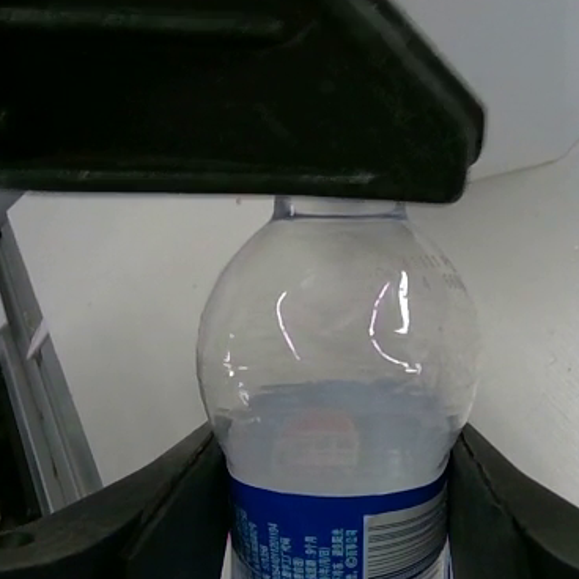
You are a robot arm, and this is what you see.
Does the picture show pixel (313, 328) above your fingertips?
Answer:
Yes.
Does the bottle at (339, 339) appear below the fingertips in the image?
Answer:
No.
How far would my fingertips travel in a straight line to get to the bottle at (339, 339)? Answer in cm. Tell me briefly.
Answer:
The distance from the fingertips to the bottle at (339, 339) is 3.5 cm.
